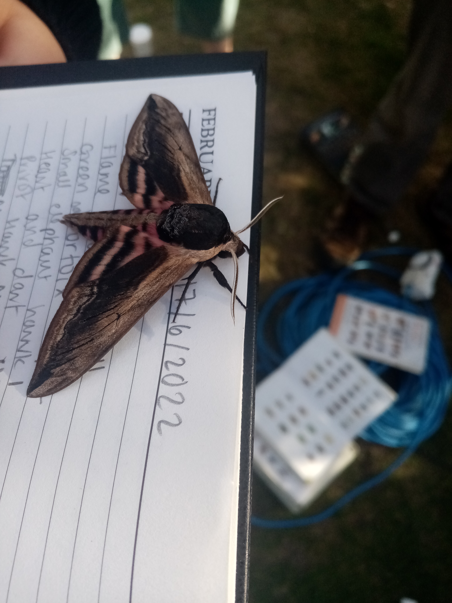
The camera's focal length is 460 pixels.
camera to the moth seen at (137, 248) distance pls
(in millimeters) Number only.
132
